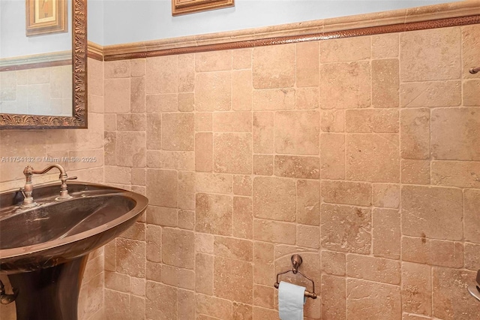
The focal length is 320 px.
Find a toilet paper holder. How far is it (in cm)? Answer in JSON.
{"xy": [295, 271], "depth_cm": 117.0}
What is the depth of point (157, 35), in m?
1.38
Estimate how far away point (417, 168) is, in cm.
107.9
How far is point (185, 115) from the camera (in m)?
1.34
